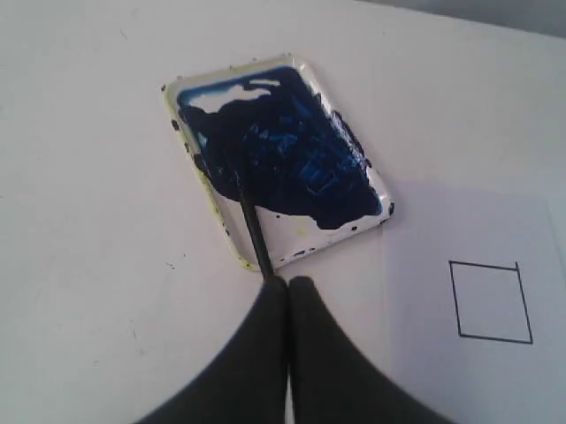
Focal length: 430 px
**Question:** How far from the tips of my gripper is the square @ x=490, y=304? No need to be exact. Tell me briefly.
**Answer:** Something like 41 centimeters.

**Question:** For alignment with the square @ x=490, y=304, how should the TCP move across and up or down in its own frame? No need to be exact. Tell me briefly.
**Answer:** It's 22 centimeters to the right and 20 centimeters down.

